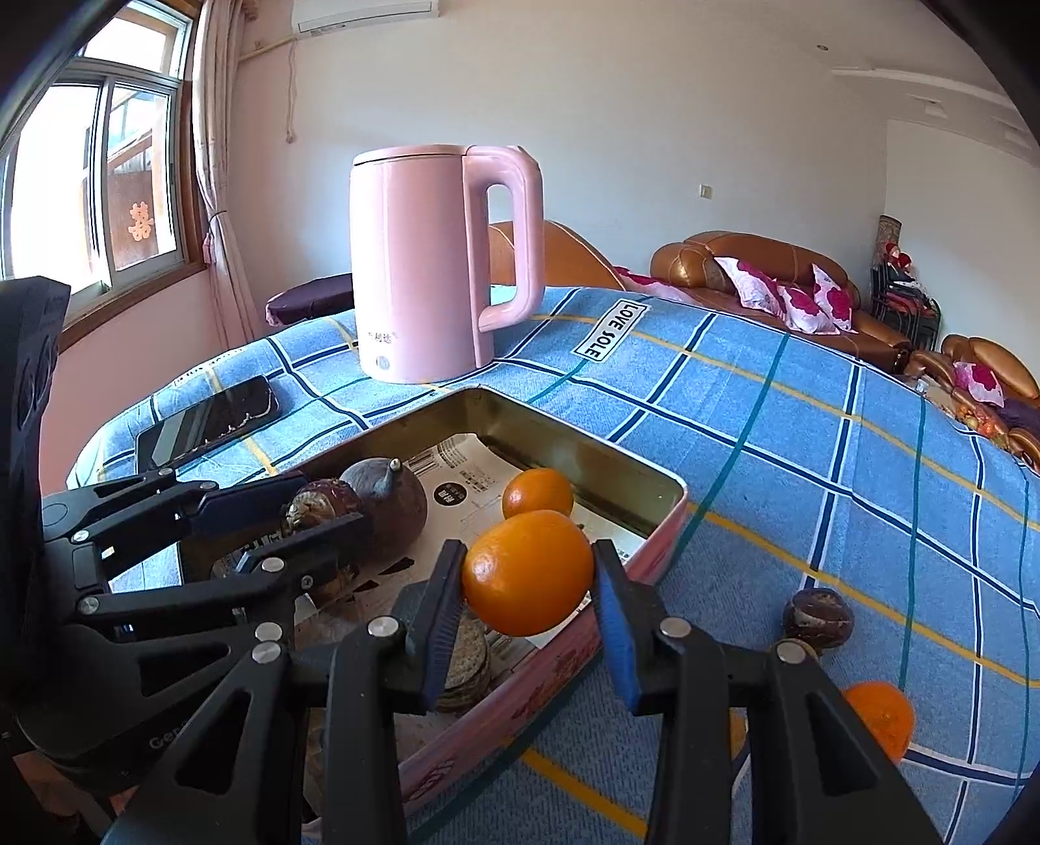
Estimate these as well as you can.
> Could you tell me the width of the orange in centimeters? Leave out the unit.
3.7
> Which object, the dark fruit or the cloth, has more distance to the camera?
cloth
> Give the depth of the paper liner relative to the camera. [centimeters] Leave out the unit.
23.4
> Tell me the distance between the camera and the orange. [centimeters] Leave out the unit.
10.0
